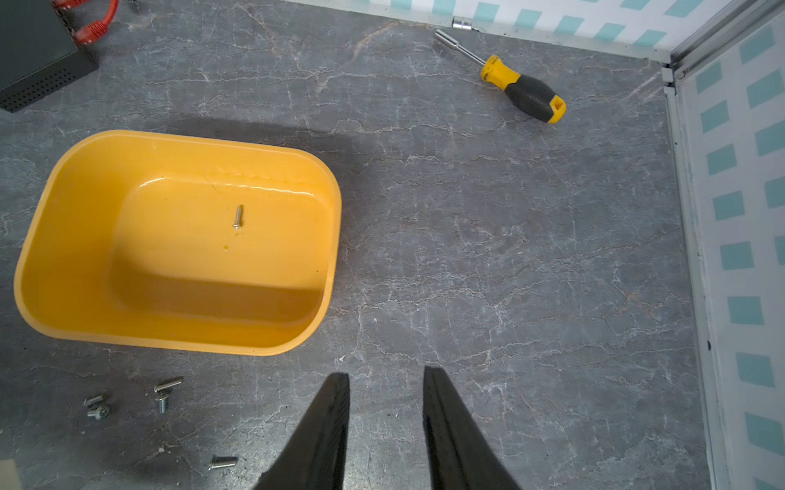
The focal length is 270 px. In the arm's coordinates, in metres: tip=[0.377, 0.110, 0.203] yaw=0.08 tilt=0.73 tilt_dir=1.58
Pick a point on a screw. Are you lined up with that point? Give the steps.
Screw: at (99, 412)
Spot straight below the gripper: (376, 343)
Error right in the image ≈ -0.247 m
Error up in the image ≈ -0.056 m
Image right, in the arm's axes = (cos(yaw), sin(yaw)) = (cos(0.08), sin(0.08)) = (0.997, 0.080)
Image up, in the arm's axes = (-sin(yaw), cos(yaw)) = (-0.080, 0.997)
Move = error right × image right + error up × image up = -0.247 × (0.997, 0.080) + (-0.056) × (-0.080, 0.997) = (-0.242, -0.076) m
New position = tip + move = (0.377, 0.110) + (-0.242, -0.076) = (0.135, 0.034) m
Distance to move = √((-0.242)² + (-0.076)²) = 0.254 m
Lined up (within 0.02 m)? 0.254 ≥ 0.02, so no
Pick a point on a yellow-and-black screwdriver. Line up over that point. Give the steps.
Yellow-and-black screwdriver: at (530, 94)
Spot straight below the gripper: (376, 343)
Error right in the image ≈ 0.177 m
Error up in the image ≈ 0.266 m
Image right, in the arm's axes = (cos(yaw), sin(yaw)) = (cos(0.08), sin(0.08)) = (0.997, 0.080)
Image up, in the arm's axes = (-sin(yaw), cos(yaw)) = (-0.080, 0.997)
Move = error right × image right + error up × image up = 0.177 × (0.997, 0.080) + 0.266 × (-0.080, 0.997) = (0.155, 0.279) m
New position = tip + move = (0.377, 0.110) + (0.155, 0.279) = (0.532, 0.389) m
Distance to move = √(0.155² + 0.279²) = 0.319 m
Lined up before the move (within 0.02 m)? 0.319 ≥ 0.02, so no
